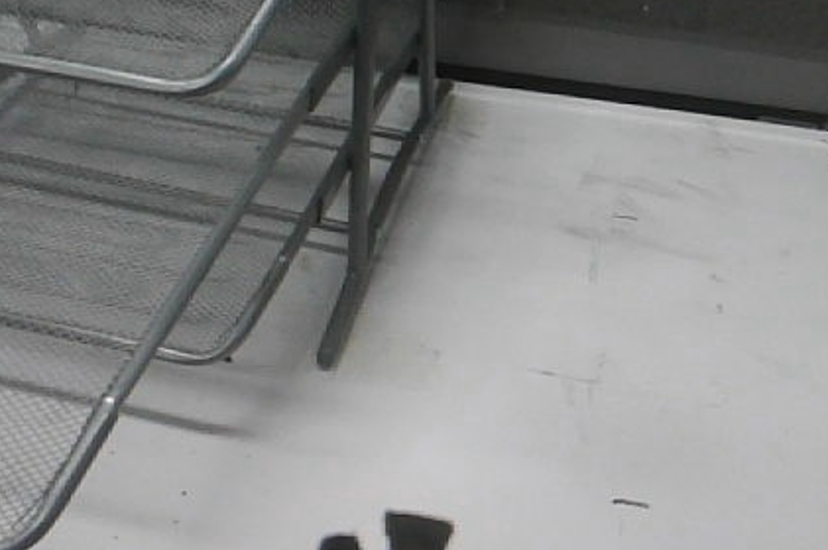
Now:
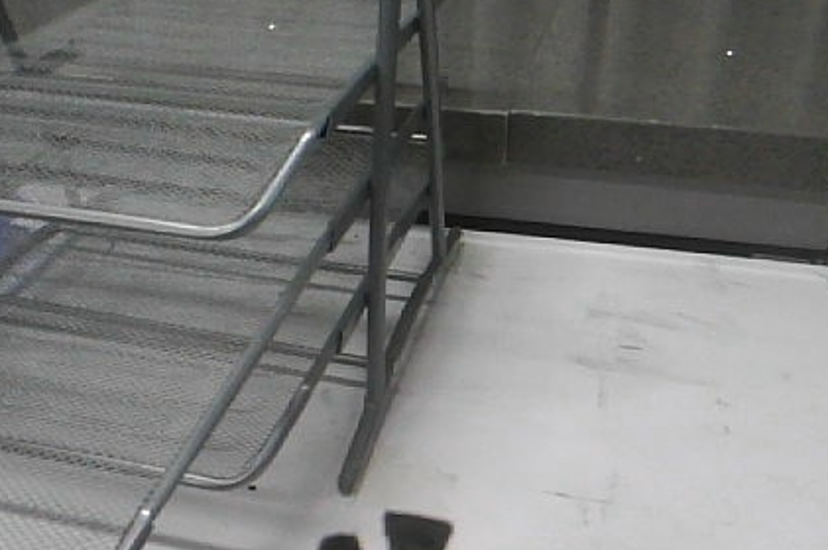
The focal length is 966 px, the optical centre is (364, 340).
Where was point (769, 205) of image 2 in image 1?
[781, 63]
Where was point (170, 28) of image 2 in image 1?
out of view
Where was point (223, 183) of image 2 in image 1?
[191, 29]
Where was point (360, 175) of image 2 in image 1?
[345, 21]
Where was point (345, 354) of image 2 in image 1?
[326, 220]
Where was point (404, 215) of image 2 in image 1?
[392, 64]
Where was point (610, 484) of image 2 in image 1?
[598, 362]
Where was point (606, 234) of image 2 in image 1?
[606, 91]
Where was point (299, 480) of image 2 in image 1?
[277, 352]
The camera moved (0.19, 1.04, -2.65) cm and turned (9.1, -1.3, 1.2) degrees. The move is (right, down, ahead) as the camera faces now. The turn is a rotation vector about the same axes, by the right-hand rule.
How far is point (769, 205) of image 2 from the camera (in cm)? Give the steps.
Same point in image 1: (781, 63)
Lens distortion: small
Without the rotation = (781, 63) rotated by (-9.1, 1.3, -1.2) degrees = (789, 213)
Parallax in x = 789 - 769 = 20 px
Pixels from centre = 789 - 364 = 425 px
Depth = (focal length · move right - pixels from centre · move ahead) / parallax = (966 · 0.19 - 425 · (-2.65)) / 20 = (183.54 - (-1126.25)) / 20 = 1309.79 / 20 = 65.5 cm
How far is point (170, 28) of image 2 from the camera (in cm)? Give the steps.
Same point in image 1: out of view, so can't triangulate
Depth by eye ≈ 63.0 cm
